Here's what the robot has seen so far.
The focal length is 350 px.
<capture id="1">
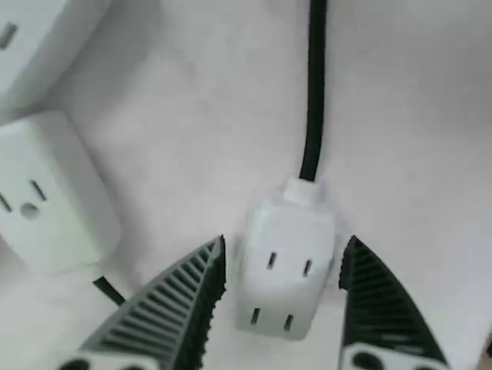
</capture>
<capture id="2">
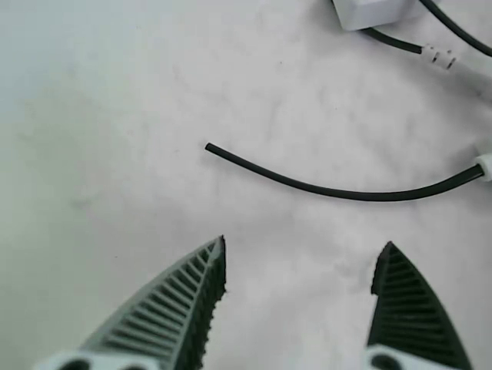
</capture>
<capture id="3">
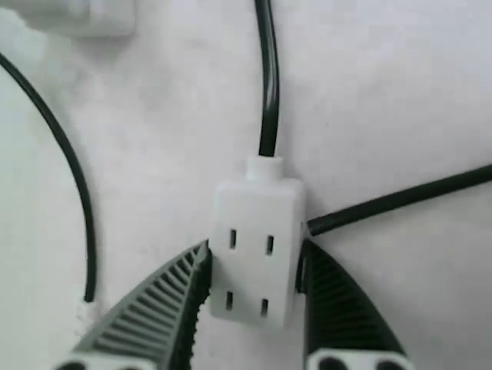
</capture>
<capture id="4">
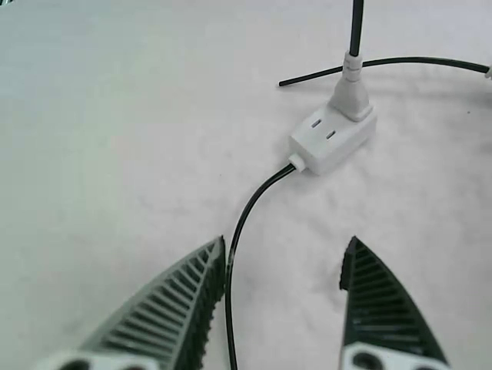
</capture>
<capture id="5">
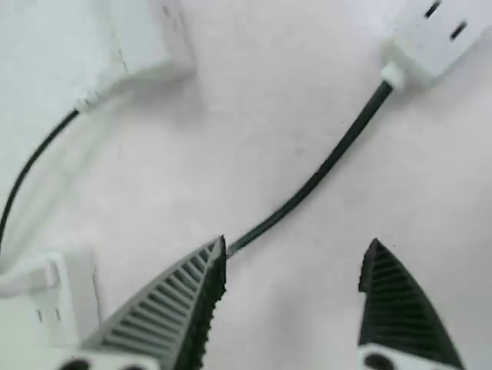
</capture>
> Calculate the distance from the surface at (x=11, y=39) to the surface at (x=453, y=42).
22.1 cm
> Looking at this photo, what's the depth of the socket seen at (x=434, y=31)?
14.3 cm
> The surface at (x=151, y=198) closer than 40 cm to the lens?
Yes
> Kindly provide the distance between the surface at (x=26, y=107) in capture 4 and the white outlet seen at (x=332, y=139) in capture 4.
26.2 cm
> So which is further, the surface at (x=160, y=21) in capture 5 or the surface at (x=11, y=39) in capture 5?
The surface at (x=11, y=39) in capture 5
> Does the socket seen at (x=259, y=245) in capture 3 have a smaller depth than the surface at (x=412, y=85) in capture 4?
Yes
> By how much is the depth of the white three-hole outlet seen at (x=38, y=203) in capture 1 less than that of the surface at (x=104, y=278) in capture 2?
5.6 cm
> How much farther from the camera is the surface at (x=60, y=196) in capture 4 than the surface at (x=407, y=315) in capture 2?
16.7 cm
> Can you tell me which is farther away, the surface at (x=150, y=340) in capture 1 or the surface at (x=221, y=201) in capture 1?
The surface at (x=221, y=201) in capture 1
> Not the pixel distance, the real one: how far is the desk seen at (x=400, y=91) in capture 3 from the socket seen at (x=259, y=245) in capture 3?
6.9 cm
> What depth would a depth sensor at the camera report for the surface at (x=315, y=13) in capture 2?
17.8 cm
